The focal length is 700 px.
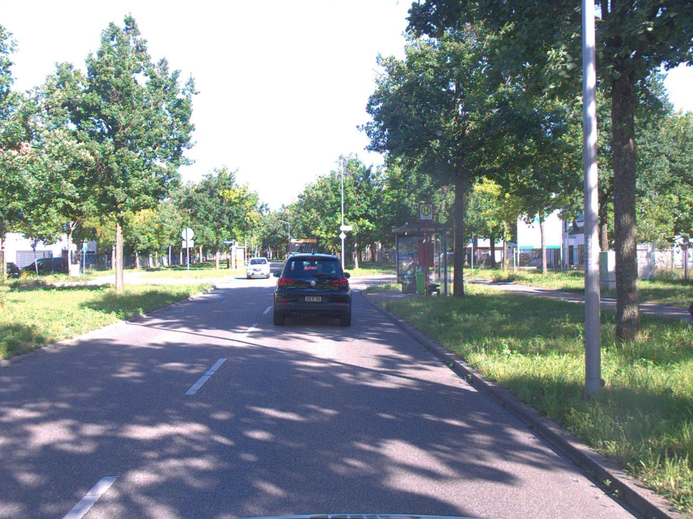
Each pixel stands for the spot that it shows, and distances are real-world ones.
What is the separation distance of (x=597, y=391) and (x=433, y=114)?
14930 millimetres

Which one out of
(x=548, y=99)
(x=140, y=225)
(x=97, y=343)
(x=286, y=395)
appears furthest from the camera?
(x=140, y=225)

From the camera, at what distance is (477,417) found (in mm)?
6984

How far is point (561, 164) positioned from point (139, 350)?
1322cm

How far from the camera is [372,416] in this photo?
6.98 metres

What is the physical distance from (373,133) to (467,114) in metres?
3.11

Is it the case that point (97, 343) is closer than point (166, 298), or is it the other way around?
point (97, 343)

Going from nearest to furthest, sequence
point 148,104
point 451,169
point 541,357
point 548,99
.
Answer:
point 541,357
point 548,99
point 451,169
point 148,104

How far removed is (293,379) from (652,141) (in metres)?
22.9

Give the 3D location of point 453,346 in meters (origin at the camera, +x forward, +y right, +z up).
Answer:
(11.33, 1.72, -1.33)

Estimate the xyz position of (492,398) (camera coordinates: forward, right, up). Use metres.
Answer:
(7.98, 1.66, -1.50)

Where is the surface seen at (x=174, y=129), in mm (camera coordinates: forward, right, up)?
(29304, -7264, 5251)

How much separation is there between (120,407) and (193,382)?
4.75ft

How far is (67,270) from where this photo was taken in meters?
65.0

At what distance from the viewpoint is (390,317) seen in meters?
19.2

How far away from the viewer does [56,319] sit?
16.6m

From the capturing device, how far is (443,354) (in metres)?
11.4

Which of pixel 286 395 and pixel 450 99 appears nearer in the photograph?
pixel 286 395

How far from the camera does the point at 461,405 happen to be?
7532 mm

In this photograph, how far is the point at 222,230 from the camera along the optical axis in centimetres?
6585

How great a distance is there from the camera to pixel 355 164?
6157 cm

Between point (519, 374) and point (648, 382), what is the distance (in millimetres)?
1435
